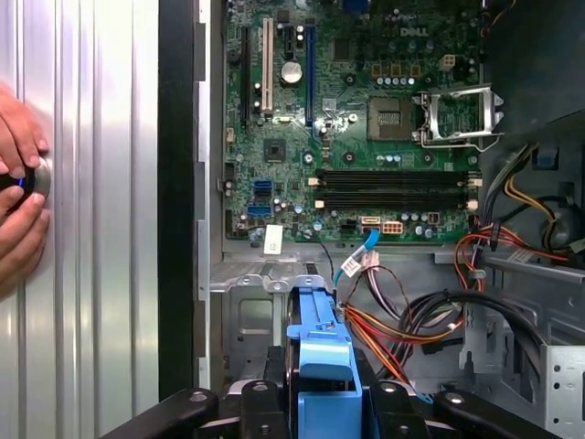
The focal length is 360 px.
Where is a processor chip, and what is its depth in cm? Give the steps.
Location: (388, 113)
Edge pixels: (368, 118), (409, 118)
Size in pixels = 409 - 368 = 41 px
Actual size ≈ 3.9 cm
Distance = focal length * actual size / size in pixels = 360 * 3.9 / 41 = 34.2 cm
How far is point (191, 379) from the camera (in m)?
0.194
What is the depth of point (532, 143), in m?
0.324
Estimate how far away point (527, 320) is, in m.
0.258
